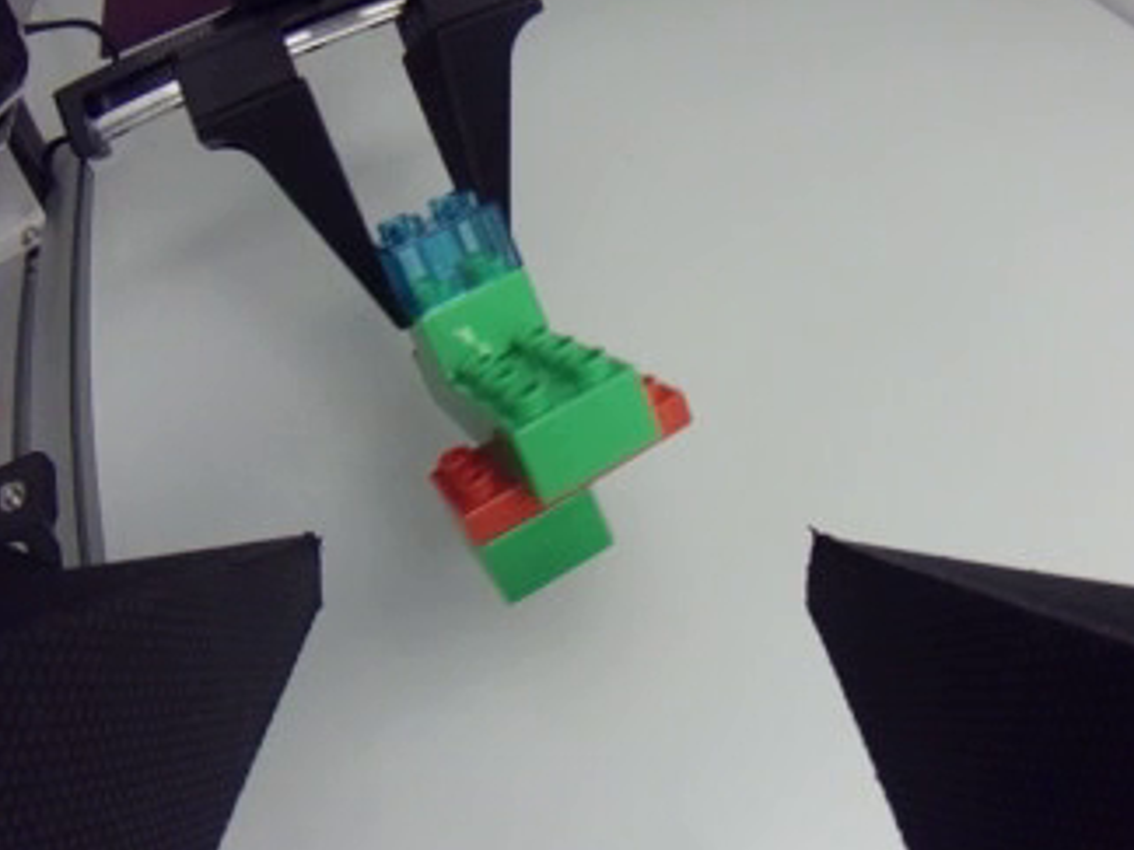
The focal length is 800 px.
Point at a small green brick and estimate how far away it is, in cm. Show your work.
Position in the image: (561, 536)
Opposite edges: (490, 579), (600, 517)
Size in pixels = √((600 - 490)² + (579 - 517)²) = 126 px
Real size ≈ 3.1 cm
Depth = focal length × real size / size in pixels = 800 × 3.1 / 126 = 19.7 cm
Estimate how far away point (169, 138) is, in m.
0.49
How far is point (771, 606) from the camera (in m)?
0.27
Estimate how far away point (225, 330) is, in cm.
37.2
